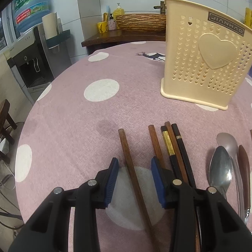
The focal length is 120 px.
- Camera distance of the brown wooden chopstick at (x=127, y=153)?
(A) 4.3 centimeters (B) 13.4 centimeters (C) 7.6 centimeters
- B
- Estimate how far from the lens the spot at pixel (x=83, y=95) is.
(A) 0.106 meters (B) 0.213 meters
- B
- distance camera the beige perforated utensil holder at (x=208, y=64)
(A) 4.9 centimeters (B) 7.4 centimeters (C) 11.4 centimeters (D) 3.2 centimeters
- C
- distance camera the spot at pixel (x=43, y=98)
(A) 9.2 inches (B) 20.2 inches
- A
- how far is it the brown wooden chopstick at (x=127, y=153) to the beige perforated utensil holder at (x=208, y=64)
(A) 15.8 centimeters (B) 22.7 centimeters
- A
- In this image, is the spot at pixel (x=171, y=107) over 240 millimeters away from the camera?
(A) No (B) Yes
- A
